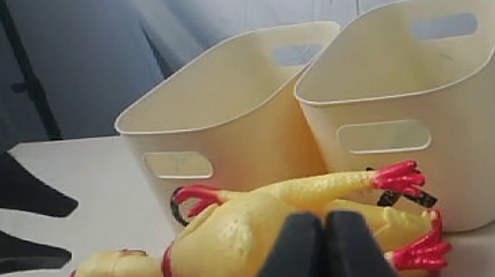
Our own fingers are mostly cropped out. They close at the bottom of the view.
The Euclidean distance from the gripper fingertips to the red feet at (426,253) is 35 cm.
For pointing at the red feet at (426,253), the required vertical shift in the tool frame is down.
